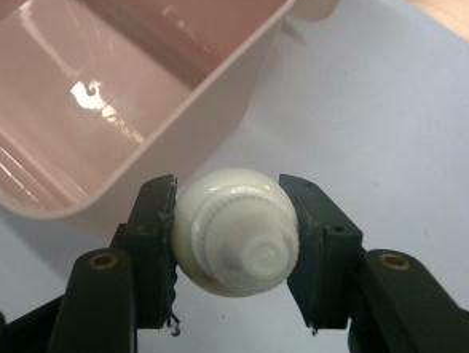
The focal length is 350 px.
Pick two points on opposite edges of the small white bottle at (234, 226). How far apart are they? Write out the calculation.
Physical span: about 3.0 cm
Endpoints: (234, 170), (234, 296)
Span in the image = 296 - 170 = 126 px
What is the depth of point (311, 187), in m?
0.10
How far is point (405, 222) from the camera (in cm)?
25.1
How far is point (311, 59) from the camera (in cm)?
28.5
